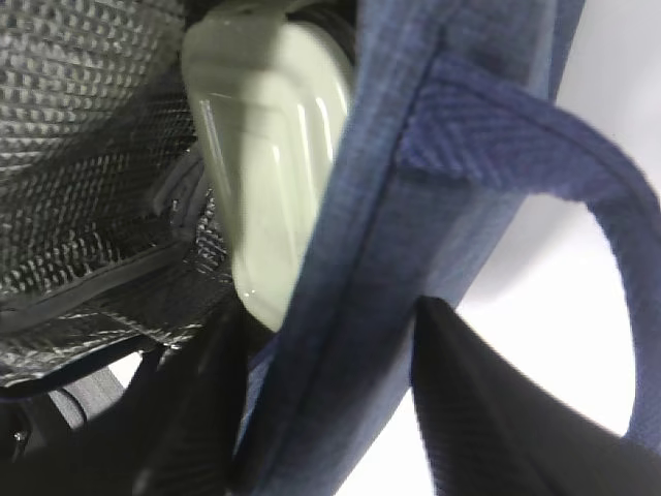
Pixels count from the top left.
Question: how far apart the lunch box at [270, 155] and the point at [248, 17]
Answer in cm.
Answer: 4.2

Question: Give the 3D distance separating the point at [51, 478] and the point at [256, 451]. Answer in cm.
Answer: 5.0

Question: How far away from the viewer does the point at [245, 122] sit (cm)?
Answer: 16.9

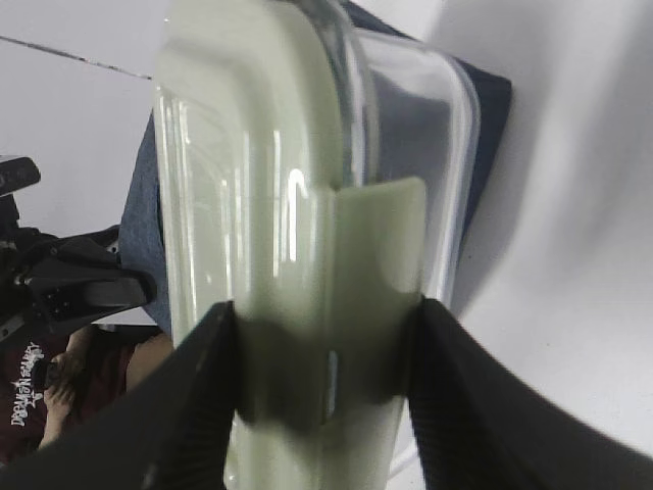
Question: how far apart the point at [150, 343] and the lunch box at [277, 204]
Answer in cm.
Answer: 171.3

Question: Give the 3D distance separating the point at [37, 298] and the point at [71, 29]. Answer in cm.
Answer: 58.4

Question: How far away from the viewer does the lunch box at [277, 204] sit (cm)?
Answer: 9.7

